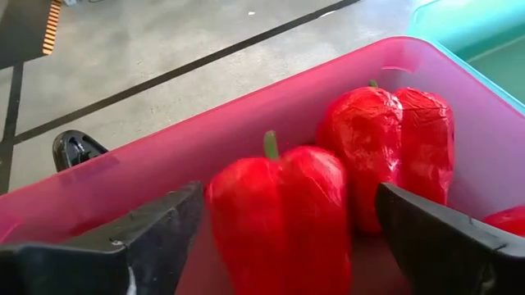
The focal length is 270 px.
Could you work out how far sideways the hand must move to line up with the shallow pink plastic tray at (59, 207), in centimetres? 13.1 left
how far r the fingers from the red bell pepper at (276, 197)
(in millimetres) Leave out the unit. 9
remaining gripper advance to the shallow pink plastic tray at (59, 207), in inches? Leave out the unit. 1.4
